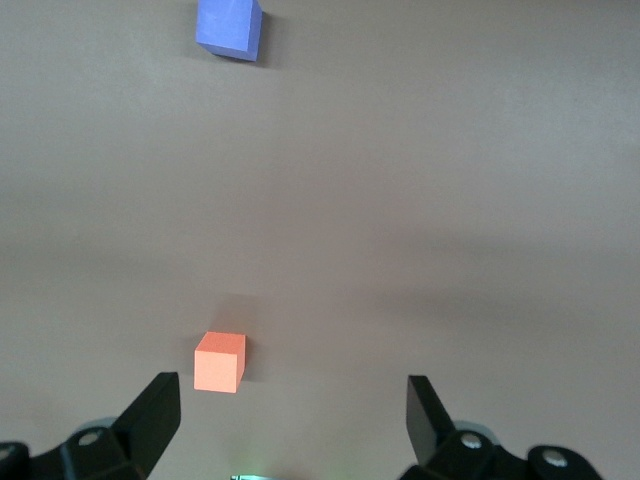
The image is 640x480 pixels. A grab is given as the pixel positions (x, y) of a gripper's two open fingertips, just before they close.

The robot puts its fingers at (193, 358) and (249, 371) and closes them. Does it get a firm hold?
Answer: Yes

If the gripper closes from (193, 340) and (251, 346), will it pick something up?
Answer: Yes

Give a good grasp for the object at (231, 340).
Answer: [[193, 357], [249, 363]]

